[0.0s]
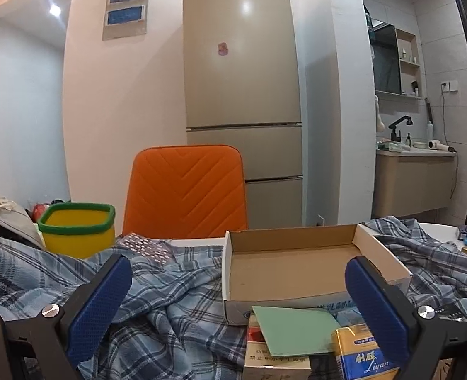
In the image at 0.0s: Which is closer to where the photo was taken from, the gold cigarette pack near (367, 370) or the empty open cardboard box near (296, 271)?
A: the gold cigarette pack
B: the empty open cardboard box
A
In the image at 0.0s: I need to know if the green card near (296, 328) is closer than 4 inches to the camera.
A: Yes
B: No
B
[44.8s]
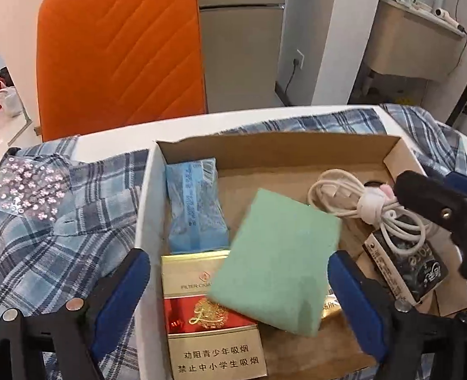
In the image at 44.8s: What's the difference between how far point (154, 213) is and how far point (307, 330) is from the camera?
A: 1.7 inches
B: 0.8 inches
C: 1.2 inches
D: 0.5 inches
A
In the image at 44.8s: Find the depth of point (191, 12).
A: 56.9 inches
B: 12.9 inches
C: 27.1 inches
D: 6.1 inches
B
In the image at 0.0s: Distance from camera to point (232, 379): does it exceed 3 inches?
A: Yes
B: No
A
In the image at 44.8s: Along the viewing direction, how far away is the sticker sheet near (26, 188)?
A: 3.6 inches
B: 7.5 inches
B
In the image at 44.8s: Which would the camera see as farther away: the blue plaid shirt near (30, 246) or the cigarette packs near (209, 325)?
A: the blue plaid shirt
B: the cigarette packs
A
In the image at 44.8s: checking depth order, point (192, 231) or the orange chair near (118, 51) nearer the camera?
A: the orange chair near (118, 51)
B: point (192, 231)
B
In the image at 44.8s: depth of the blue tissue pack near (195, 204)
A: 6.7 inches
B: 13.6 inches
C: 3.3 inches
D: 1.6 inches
A
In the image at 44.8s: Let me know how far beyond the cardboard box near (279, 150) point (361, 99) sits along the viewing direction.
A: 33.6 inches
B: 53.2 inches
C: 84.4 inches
B
